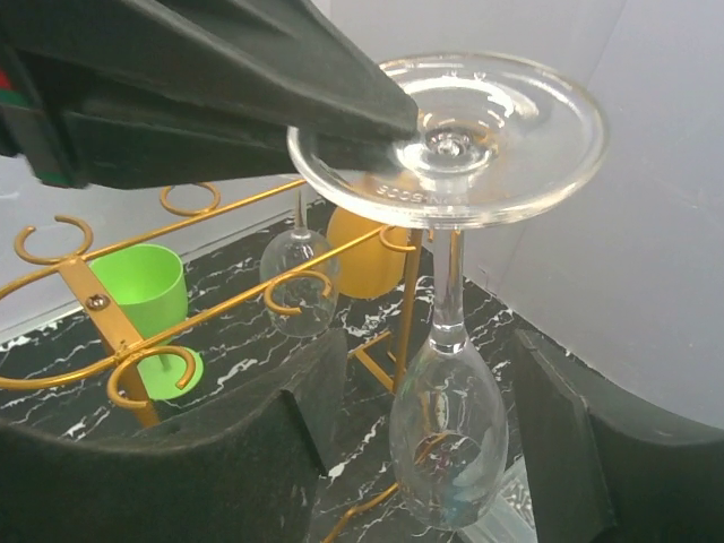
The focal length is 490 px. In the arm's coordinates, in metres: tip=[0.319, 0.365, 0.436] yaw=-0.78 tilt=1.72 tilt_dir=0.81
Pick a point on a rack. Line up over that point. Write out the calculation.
Rack: pixel (128, 347)
Spot straight below the gripper: (408, 334)
Error right in the picture ≈ -0.117 m
Error up in the picture ≈ 0.044 m (measured parallel to the ground, though from here the point appears below the landing spot)
Picture right, in the arm's axes = (cos(yaw), sin(yaw)) = (cos(-0.78), sin(-0.78)) = (0.711, -0.703)
Picture up, in the arm's axes = (-sin(yaw), cos(yaw)) = (0.703, 0.711)
Move = error right × picture right + error up × picture up = -0.117 × (0.711, -0.703) + 0.044 × (0.703, 0.711) = (-0.052, 0.114) m
Target = tip + move = (0.319, 0.365) + (-0.052, 0.114) = (0.267, 0.479) m
Length of the move = √((-0.052)² + 0.114²) = 0.125 m
Lined up already (within 0.02 m)? 0.125 ≥ 0.02, so no
